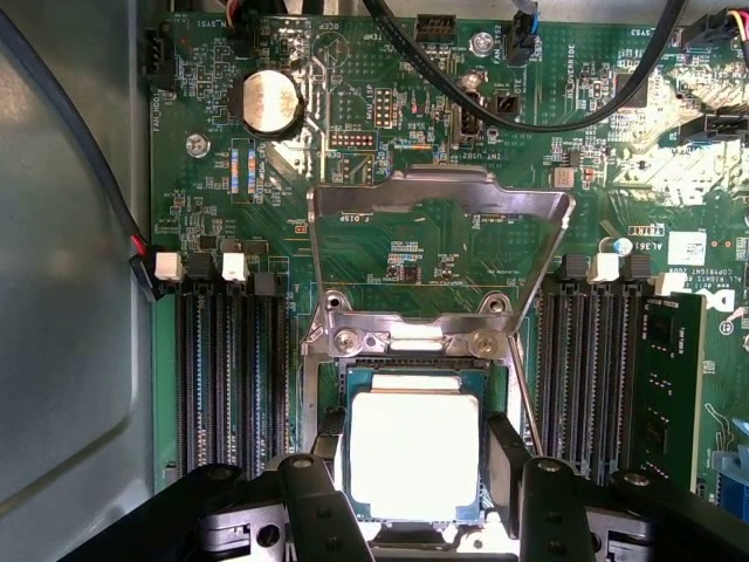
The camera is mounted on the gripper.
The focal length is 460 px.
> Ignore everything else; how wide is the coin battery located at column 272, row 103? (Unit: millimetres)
20
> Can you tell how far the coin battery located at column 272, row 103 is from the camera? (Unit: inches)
5.9
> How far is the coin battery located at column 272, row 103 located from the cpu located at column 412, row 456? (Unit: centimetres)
12.5
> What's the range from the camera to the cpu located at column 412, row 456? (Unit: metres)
0.153
